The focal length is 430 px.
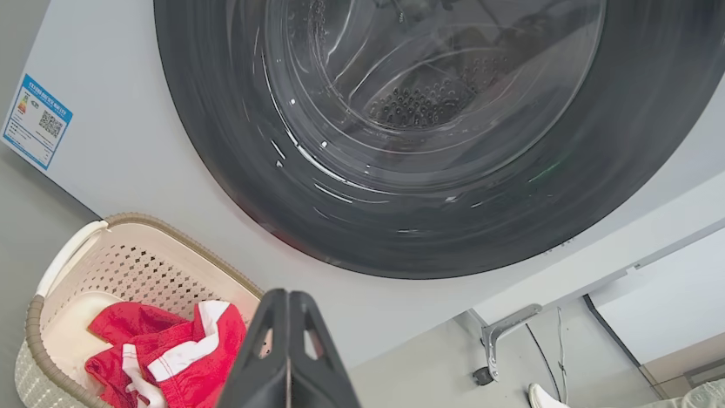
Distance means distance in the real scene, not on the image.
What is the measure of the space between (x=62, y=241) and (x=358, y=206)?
1.254 ft

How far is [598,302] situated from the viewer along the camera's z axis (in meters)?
3.19

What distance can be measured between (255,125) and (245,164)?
1.62 inches

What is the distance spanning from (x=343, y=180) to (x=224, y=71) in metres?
0.17

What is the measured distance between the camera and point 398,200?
1.537 feet

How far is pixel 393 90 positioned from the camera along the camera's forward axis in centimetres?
46.2

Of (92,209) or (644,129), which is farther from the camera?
(92,209)

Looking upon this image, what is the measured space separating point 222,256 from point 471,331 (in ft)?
3.37

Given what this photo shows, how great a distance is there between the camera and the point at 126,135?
1.522 feet

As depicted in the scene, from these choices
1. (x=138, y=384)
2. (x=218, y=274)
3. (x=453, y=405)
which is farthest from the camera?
(x=453, y=405)

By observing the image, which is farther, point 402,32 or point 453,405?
point 453,405

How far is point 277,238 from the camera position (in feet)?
1.70

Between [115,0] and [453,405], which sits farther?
[453,405]

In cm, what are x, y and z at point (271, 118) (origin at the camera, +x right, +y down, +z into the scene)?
(-9.4, -8.8, 44.1)

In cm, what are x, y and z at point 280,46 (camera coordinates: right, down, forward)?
(-8.2, -15.6, 43.0)

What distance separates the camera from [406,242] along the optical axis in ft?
1.51

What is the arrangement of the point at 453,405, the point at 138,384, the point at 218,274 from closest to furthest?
the point at 138,384, the point at 218,274, the point at 453,405

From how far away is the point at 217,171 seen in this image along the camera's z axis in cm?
43.9

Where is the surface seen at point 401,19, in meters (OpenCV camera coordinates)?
(0.036, -0.176, 0.434)

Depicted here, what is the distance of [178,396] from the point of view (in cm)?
37.8

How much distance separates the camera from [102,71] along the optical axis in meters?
0.43

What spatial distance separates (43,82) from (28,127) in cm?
7.1

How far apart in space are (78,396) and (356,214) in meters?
0.30
